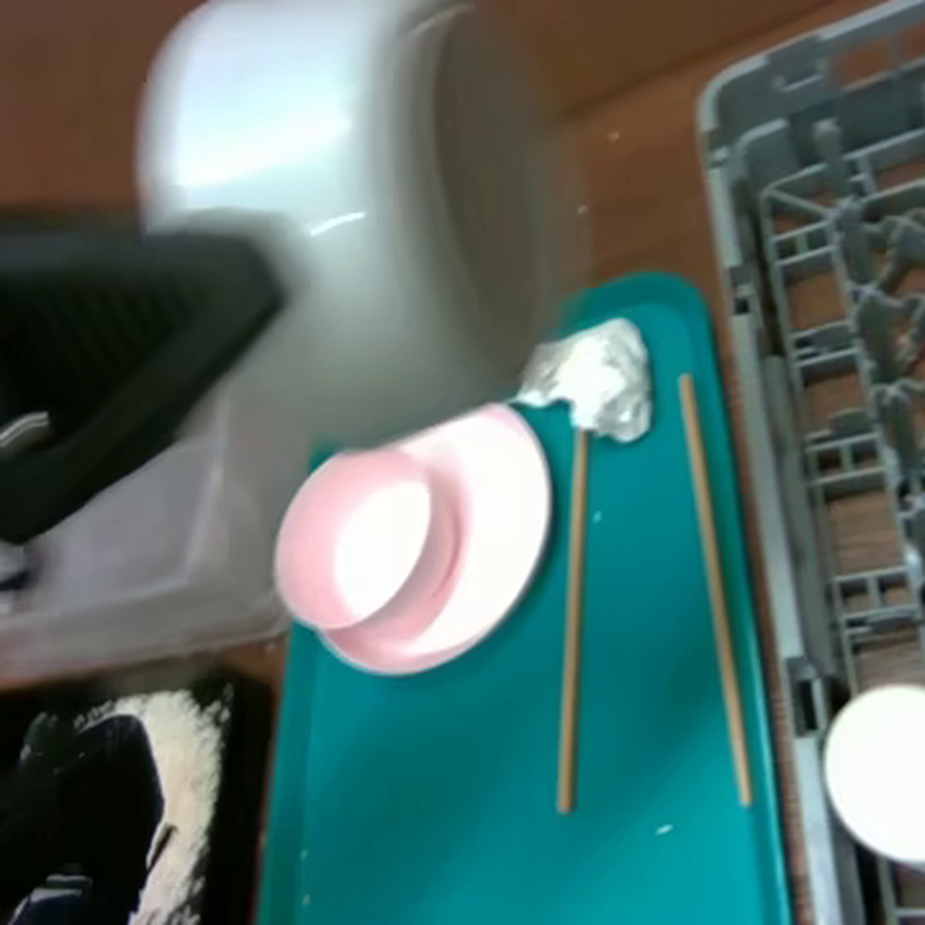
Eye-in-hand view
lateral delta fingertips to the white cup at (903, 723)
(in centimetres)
right by 11.8
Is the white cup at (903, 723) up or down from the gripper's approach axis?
down
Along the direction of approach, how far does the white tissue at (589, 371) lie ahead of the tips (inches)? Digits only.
15.7
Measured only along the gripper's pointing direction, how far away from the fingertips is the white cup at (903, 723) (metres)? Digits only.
0.147
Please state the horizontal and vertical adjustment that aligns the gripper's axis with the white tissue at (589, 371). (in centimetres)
right by 2.0, down by 8.6
